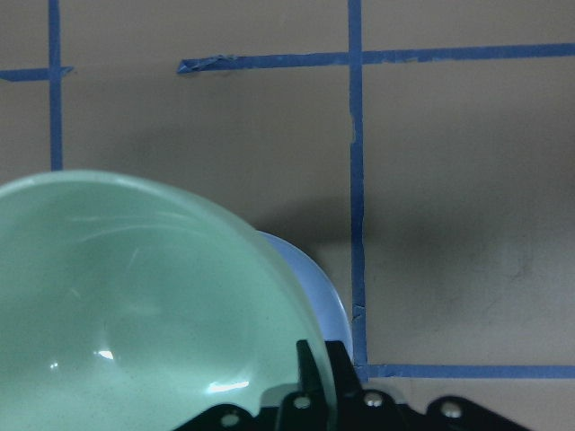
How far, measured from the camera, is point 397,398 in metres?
0.32

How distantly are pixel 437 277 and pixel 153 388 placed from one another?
0.712 ft

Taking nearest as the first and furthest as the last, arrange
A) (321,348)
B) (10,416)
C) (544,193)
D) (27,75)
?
(321,348) < (10,416) < (544,193) < (27,75)

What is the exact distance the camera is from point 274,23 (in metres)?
0.32

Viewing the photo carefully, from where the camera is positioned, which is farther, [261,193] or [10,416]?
[261,193]

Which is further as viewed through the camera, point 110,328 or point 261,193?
point 261,193

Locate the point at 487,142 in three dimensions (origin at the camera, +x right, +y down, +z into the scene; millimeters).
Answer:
(148, -56, 313)

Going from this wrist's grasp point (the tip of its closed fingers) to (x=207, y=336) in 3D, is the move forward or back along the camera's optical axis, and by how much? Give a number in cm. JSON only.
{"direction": "forward", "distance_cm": 4.0}

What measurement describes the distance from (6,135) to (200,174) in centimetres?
16.5

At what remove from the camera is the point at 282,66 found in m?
0.32

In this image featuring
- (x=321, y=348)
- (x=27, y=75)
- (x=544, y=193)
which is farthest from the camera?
(x=27, y=75)

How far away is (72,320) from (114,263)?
0.108 ft

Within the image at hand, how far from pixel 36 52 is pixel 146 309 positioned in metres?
0.26

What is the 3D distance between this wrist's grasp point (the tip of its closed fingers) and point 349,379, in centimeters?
3.3

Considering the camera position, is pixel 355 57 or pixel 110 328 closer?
pixel 110 328

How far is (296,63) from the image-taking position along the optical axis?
0.32 meters

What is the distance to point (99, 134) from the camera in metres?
0.33

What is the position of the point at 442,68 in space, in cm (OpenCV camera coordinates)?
(11.5, -11.2, 31.4)

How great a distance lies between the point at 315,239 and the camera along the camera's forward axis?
323mm

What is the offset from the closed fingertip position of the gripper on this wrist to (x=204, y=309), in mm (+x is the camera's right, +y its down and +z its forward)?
(-53, -14, 38)

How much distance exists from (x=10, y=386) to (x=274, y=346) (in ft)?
0.37

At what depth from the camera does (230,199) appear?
1.074 feet

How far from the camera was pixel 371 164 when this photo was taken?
320 mm

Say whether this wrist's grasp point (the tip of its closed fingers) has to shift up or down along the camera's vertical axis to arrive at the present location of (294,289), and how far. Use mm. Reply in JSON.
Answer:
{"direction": "up", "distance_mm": 26}

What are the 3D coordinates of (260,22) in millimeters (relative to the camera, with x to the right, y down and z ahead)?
(-23, -151, 324)

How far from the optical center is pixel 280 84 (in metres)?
0.32

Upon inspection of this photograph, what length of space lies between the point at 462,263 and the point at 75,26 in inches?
14.06
